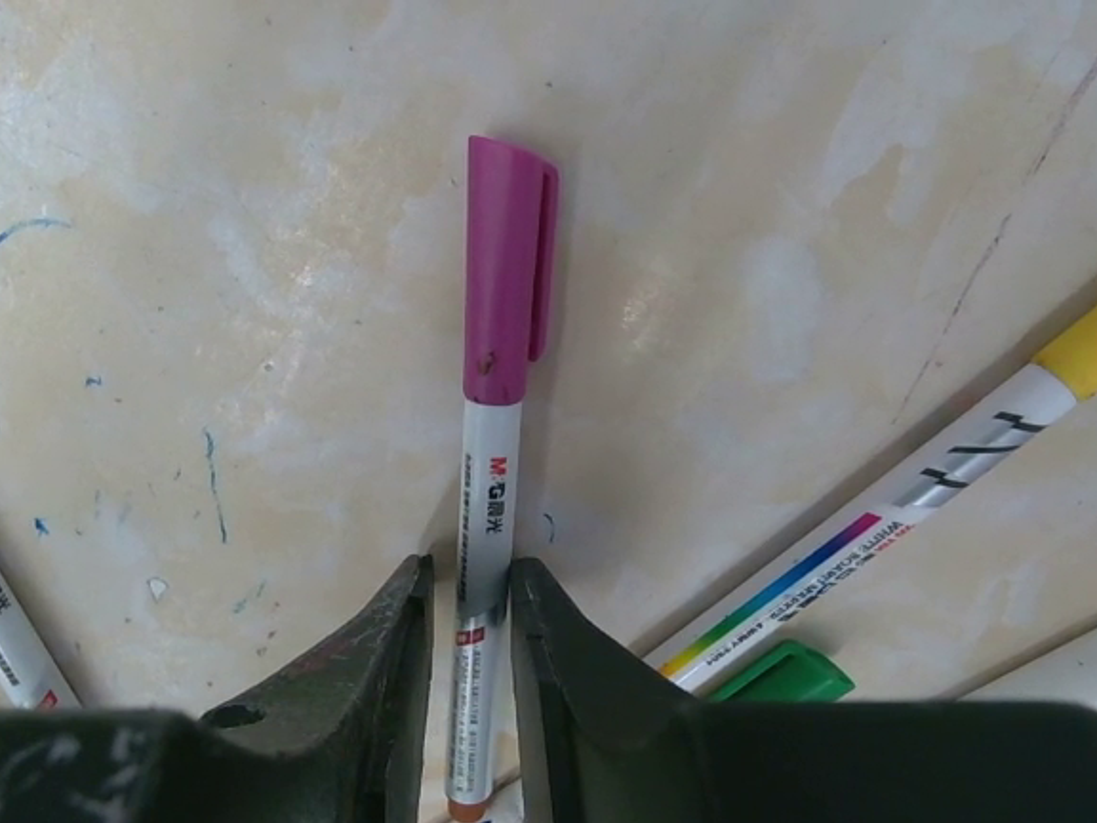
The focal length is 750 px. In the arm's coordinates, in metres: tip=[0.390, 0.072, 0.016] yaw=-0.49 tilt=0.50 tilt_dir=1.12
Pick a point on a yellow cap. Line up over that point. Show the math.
Yellow cap: pixel (1071, 357)
Where the gripper would land: (474, 564)
Gap right in the image ~ 0.099 m
Gap up in the image ~ 0.045 m
Image right, in the arm's axes = (cos(yaw), sin(yaw)) = (cos(-0.49), sin(-0.49)) = (0.882, -0.471)
Image up, in the arm's axes = (-sin(yaw), cos(yaw)) = (0.471, 0.882)
Move = gap right * image right + gap up * image up = 0.099 * (0.882, -0.471) + 0.045 * (0.471, 0.882) = (0.109, -0.007) m
New position = tip + move = (0.390, 0.072) + (0.109, -0.007) = (0.499, 0.065) m
Length of the move = sqrt(0.109**2 + (-0.007)**2) = 0.109 m
Lined up before moving (within 0.02 m)? 0.109 >= 0.02, so no
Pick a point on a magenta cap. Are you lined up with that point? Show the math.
Magenta cap: pixel (513, 181)
Where the gripper would land: (474, 564)
Gap right in the image ~ 0.006 m
Gap up in the image ~ 0.071 m
Image right, in the arm's axes = (cos(yaw), sin(yaw)) = (cos(-0.49), sin(-0.49)) = (0.882, -0.471)
Image up, in the arm's axes = (-sin(yaw), cos(yaw)) = (0.471, 0.882)
Move = gap right * image right + gap up * image up = 0.006 * (0.882, -0.471) + 0.071 * (0.471, 0.882) = (0.039, 0.060) m
New position = tip + move = (0.390, 0.072) + (0.039, 0.060) = (0.429, 0.132) m
Length of the move = sqrt(0.039**2 + 0.060**2) = 0.072 m
Lined up (within 0.02 m)? 0.072 >= 0.02, so no
